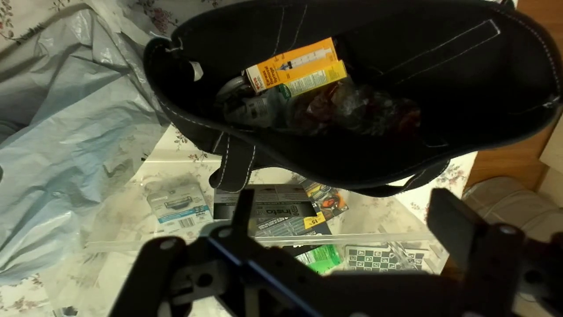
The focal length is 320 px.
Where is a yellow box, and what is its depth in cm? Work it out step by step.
Position in the image: (294, 64)
Endpoints: (249, 79), (335, 51)
Size in the image = sqrt((335 - 249)**2 + (79 - 51)**2) = 90 px
Physical size ~ 13.3 cm
Depth = focal length * physical size / size in the image = 320 * 13.3 / 90 = 47.3 cm
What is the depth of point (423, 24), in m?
0.428
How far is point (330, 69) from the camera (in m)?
0.501
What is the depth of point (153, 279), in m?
0.090
